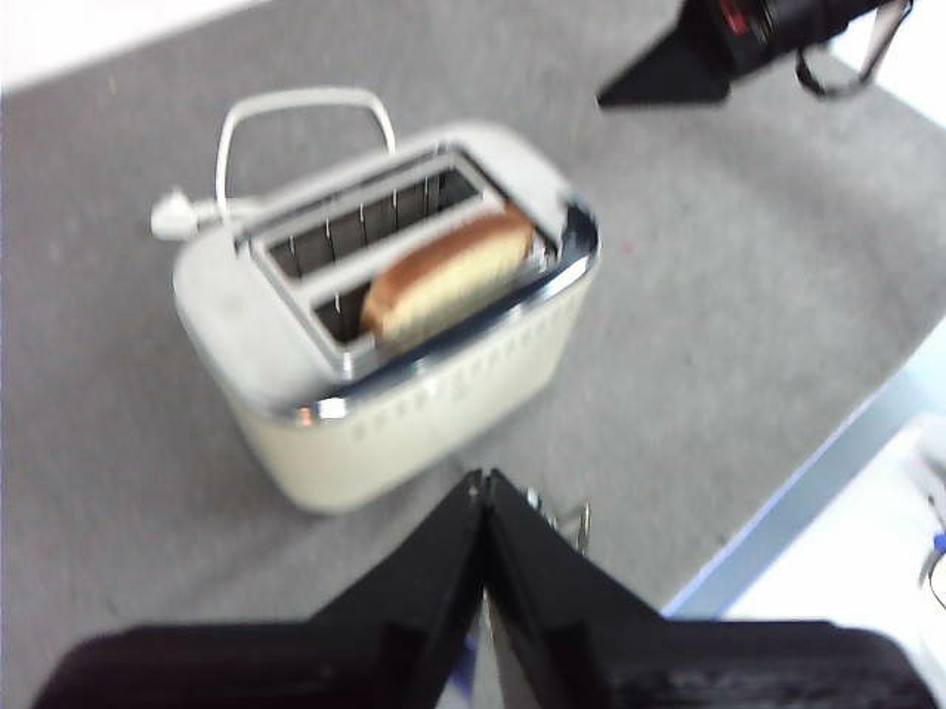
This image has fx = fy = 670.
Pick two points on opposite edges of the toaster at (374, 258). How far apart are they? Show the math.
Physical size: about 25.4 cm
Edges: (204, 362), (542, 157)
Size in pixels = sqrt((542 - 204)^2 + (362 - 157)^2) = 395 px
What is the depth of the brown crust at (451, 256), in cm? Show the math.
Physical size: about 10.4 cm
Edges: (362, 313), (519, 213)
Size in pixels = sqrt((519 - 362)^2 + (313 - 213)^2) = 186 px
Depth = focal length * physical size / size in pixels = 670 * 10.4 / 186 = 37.5 cm
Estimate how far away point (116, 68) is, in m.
0.707
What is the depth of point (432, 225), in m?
0.416
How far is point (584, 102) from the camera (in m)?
0.763
